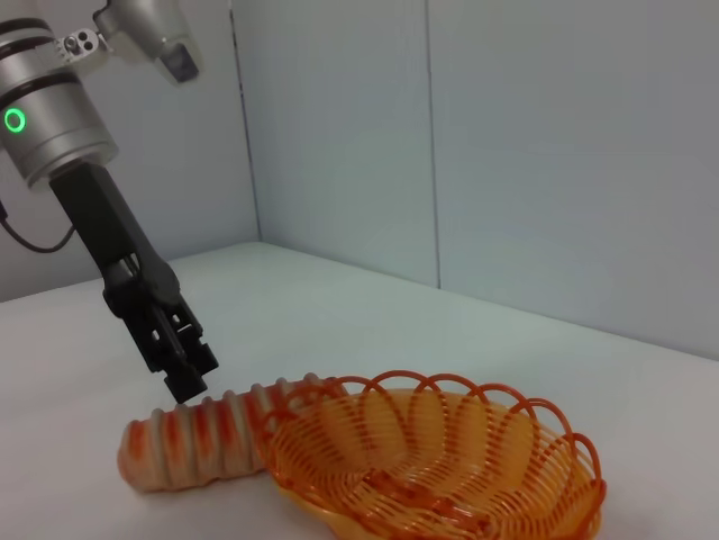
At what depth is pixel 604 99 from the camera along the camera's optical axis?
0.54m

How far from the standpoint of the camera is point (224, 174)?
1.03 m

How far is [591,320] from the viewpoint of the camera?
61.6 cm

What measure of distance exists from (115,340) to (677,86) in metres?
0.56

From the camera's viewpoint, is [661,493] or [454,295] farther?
[454,295]

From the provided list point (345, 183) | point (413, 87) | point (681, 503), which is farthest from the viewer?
point (345, 183)

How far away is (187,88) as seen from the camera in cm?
97.6

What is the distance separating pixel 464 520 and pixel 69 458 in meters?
0.29

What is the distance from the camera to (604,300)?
59.8cm

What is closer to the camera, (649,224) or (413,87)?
(649,224)

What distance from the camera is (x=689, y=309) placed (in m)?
0.54

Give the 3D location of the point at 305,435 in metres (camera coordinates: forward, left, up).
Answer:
(0.409, 0.037, -0.099)

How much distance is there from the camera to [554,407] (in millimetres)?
363

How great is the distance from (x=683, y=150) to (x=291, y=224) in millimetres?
596

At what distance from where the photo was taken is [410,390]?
42.2 cm

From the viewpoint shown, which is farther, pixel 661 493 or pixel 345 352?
pixel 345 352

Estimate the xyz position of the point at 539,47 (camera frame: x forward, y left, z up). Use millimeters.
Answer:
(578, -146, 188)

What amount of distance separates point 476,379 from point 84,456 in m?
0.29

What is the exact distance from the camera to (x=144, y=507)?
416mm

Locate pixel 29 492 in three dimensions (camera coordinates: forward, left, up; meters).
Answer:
(0.445, 0.218, -0.143)

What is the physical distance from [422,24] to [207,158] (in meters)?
0.45

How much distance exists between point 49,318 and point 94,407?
0.922ft

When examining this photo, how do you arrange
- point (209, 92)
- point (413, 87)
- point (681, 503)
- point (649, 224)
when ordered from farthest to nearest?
point (209, 92) → point (413, 87) → point (649, 224) → point (681, 503)
